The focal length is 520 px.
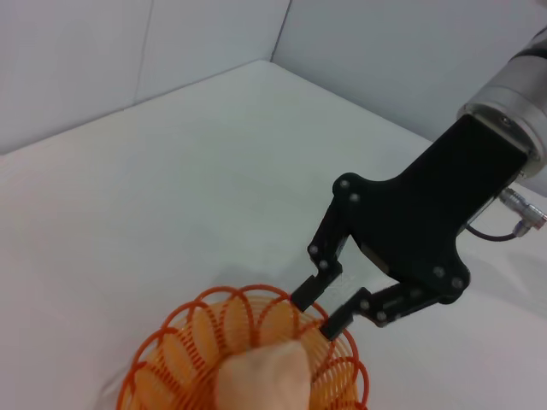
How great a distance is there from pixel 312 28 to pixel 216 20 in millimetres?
247

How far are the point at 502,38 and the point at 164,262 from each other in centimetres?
61.3

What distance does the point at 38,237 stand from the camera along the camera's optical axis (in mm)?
399

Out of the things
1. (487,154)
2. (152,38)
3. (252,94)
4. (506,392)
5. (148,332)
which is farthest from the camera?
(252,94)

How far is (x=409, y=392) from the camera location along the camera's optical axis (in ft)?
1.317

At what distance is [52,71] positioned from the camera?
0.466m

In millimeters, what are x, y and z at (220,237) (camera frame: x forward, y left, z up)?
(473, 43, -27)

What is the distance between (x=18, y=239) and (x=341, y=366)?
0.252m

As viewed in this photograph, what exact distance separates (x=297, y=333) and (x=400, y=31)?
610mm

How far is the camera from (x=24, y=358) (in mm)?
318

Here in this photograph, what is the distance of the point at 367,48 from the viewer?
84.6 centimetres

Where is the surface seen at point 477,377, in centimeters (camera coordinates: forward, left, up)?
(44.1, -17.5, -14.3)

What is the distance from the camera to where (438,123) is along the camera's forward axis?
0.849 meters

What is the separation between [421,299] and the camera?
0.852 feet

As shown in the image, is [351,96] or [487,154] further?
[351,96]

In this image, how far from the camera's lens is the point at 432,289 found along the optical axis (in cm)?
25.4

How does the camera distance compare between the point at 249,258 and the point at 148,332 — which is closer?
the point at 148,332

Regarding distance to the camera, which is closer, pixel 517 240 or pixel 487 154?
pixel 487 154

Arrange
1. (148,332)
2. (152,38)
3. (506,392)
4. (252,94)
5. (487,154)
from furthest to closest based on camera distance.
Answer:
(252,94), (152,38), (506,392), (148,332), (487,154)

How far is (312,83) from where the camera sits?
88.9cm

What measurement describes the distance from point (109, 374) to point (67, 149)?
251 mm

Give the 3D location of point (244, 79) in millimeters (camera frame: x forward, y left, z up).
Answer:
(796, 35, 195)

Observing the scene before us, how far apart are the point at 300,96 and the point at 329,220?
566 millimetres
